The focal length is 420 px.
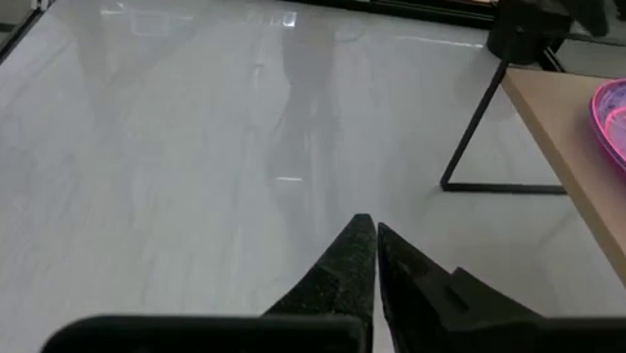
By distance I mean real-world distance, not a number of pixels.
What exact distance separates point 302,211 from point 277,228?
0.03 meters

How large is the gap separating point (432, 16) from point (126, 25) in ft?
1.51

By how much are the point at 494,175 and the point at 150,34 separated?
1.490 feet

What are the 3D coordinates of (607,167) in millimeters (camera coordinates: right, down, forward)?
(191, -6, 263)

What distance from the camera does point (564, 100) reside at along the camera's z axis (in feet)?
1.01

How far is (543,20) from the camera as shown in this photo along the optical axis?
543mm

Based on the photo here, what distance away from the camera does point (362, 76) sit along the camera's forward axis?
1.782 feet

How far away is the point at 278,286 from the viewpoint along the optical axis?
1.106 ft

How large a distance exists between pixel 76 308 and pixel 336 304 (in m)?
0.30

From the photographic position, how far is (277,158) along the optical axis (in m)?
0.43

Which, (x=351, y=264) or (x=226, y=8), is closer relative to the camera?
(x=351, y=264)

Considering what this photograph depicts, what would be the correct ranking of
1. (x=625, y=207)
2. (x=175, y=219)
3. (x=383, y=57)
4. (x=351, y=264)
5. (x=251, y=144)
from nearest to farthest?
(x=351, y=264) < (x=625, y=207) < (x=175, y=219) < (x=251, y=144) < (x=383, y=57)

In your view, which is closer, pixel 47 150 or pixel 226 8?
pixel 47 150

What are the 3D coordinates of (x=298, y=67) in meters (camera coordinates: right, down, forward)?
(-0.019, -0.140, 0.534)

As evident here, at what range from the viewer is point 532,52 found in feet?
2.00

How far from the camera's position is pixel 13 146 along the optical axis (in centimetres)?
38.6

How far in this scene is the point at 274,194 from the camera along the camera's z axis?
15.56 inches

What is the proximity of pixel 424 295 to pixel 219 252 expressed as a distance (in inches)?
11.88

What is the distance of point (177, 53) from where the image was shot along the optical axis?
516mm

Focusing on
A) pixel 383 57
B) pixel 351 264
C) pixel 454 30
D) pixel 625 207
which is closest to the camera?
pixel 351 264

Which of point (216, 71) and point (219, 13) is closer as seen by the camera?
point (216, 71)

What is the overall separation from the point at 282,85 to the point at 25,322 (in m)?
0.34

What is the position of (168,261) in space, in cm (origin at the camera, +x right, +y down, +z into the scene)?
(-11.3, 6.7, 33.7)
